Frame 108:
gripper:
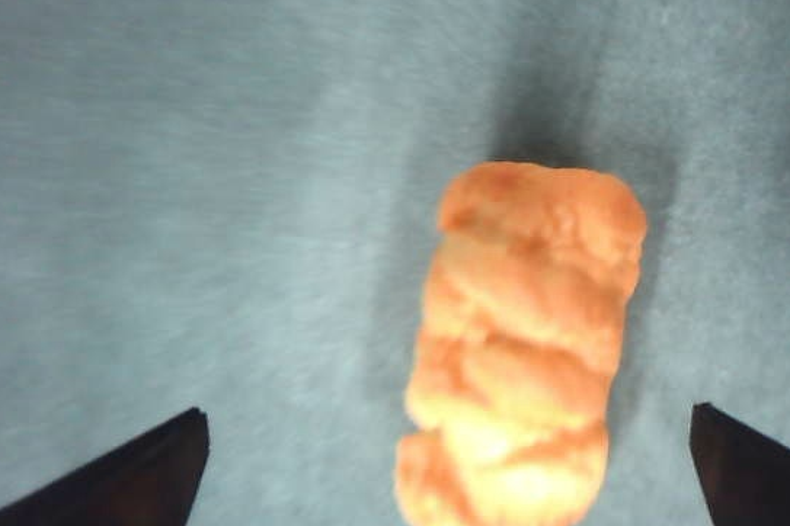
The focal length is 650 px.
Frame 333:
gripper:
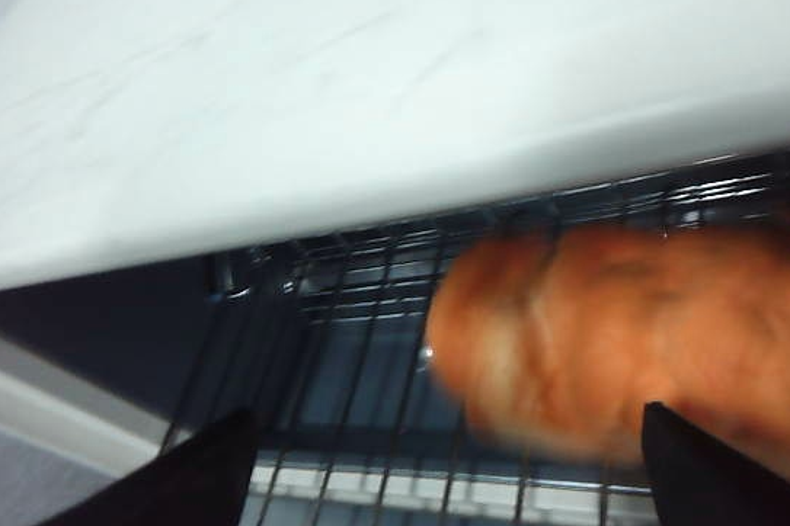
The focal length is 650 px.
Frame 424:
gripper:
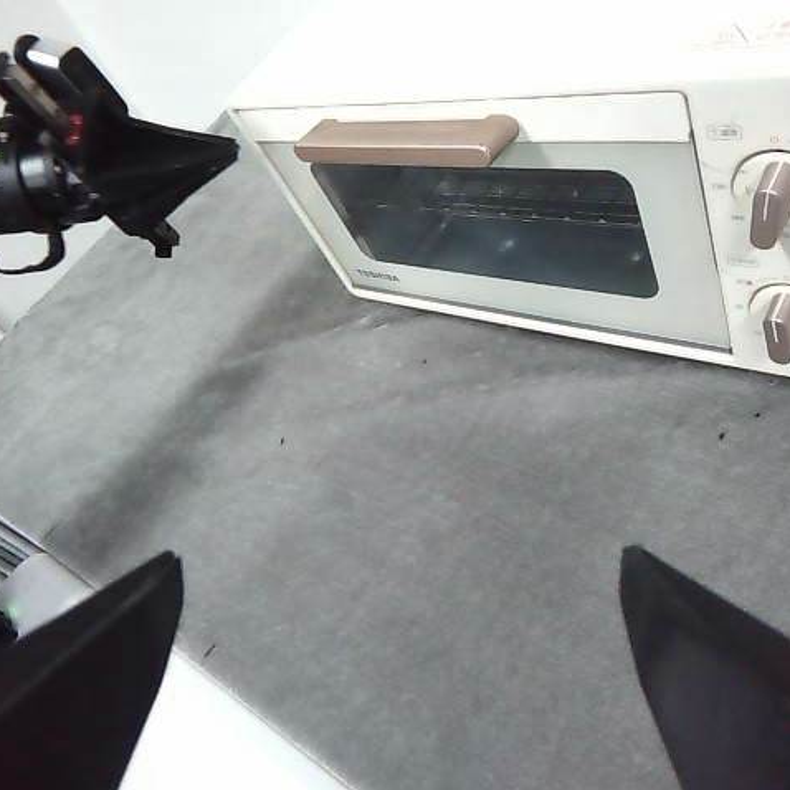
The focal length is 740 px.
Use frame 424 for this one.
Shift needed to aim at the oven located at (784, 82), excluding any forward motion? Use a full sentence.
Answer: The sideways and vertical offset from the gripper's axis to the oven located at (784, 82) is 13.7 cm to the right and 8.0 cm up.
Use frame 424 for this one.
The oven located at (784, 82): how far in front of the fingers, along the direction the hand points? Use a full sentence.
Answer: The fingertips would draw even with the oven located at (784, 82) after a forward move of 18.7 cm.
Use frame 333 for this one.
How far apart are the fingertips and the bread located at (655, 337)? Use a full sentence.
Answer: The bread located at (655, 337) is located 4.4 cm from the end effector's fingertips.
